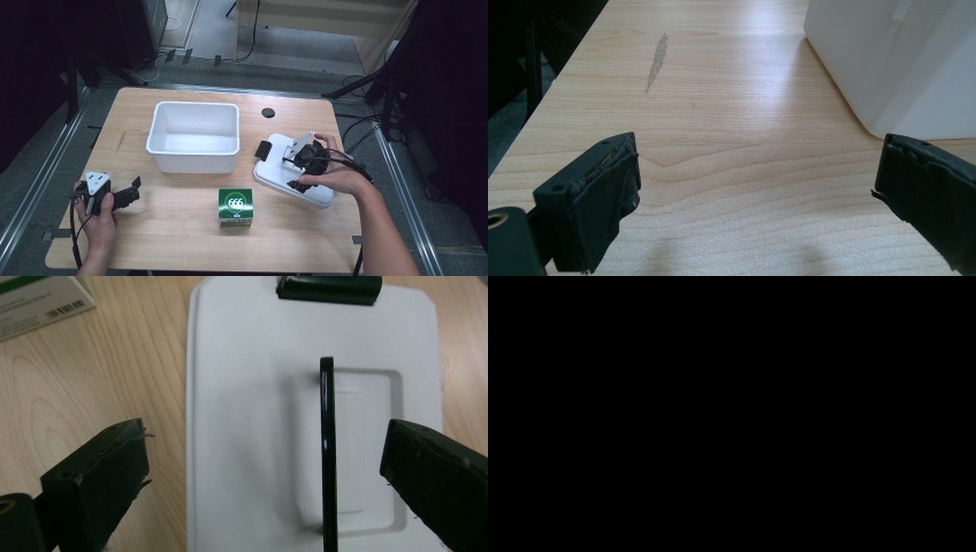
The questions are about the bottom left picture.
Question: Who is nearer to the camera, pixel <416, 478> or the white lid at <253, 419>?
Answer: It looks like pixel <416, 478> is nearer.

Question: Who is nearer to the camera, pixel <243, 391> or pixel <422, 310>?
Answer: It looks like pixel <243, 391> is nearer.

Question: Tell me if pixel <65, 370> is nearer to the camera than 10 cm. (Y/N)
Answer: N

Question: How far back from the lens is pixel <221, 533>?
Answer: The camera is 14.7 cm from pixel <221, 533>.

Question: please estimate depth for pixel <12, 486>
Answer: Its depth is about 15.6 cm.

Question: Camera-to-pixel <232, 522> range?
Answer: Around 14.8 cm.

Question: How far is the white lid at <253, 419> to pixel <422, 310>?
Answer: Roughly 14.4 cm in a straight line.

